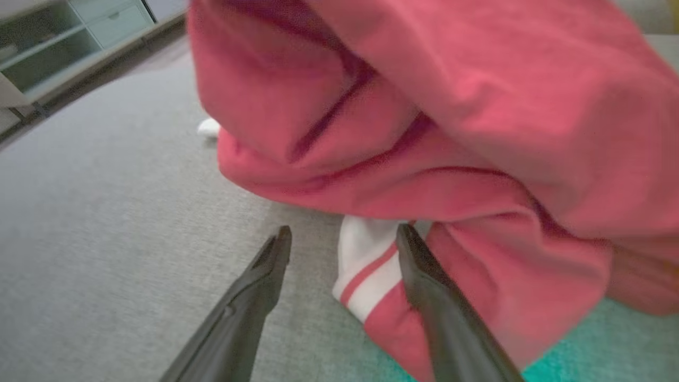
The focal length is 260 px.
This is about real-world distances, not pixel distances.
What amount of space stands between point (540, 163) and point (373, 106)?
0.142 ft

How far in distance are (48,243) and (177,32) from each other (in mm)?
2767

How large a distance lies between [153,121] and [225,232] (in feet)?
0.570

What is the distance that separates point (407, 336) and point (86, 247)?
7.21 inches

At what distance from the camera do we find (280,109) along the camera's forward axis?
7.1 centimetres

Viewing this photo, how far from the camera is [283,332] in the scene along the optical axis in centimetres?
9.8

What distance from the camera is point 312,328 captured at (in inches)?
3.79

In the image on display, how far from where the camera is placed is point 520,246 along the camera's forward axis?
2.93 inches

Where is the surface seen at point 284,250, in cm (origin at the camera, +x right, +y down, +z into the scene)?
(-2.0, 1.4, 9.5)

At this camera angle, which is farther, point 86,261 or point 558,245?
point 86,261

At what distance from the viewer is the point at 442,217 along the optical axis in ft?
0.265

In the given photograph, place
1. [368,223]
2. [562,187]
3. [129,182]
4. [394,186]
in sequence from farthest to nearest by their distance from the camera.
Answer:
1. [129,182]
2. [368,223]
3. [394,186]
4. [562,187]

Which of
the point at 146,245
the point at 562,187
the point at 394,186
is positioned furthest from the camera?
the point at 146,245

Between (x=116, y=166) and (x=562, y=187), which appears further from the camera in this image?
(x=116, y=166)

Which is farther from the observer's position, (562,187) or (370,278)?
(370,278)

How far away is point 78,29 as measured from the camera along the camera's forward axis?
1466 mm

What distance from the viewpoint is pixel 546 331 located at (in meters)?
0.072

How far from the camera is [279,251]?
0.091 metres

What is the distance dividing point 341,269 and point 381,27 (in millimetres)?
77

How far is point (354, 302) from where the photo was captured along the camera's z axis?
9.2 centimetres

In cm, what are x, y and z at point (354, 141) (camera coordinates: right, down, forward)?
(0.4, -2.0, 7.3)

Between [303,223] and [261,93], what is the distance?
0.065 meters

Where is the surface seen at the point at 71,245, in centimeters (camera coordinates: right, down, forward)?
(-16.3, 2.1, 15.2)
